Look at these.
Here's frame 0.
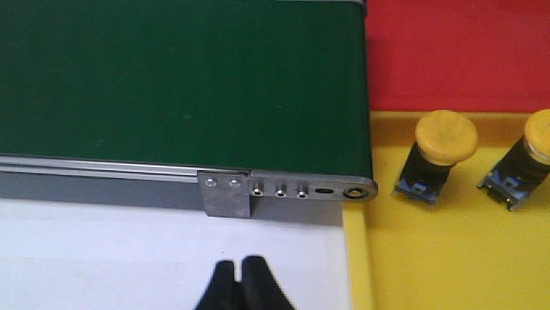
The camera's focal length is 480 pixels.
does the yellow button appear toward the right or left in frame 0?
Right.

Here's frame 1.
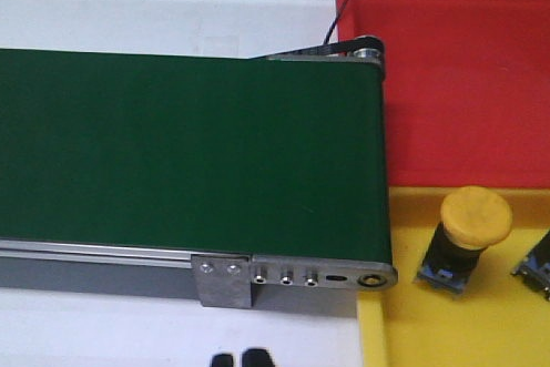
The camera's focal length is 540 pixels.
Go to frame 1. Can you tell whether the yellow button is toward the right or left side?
Right.

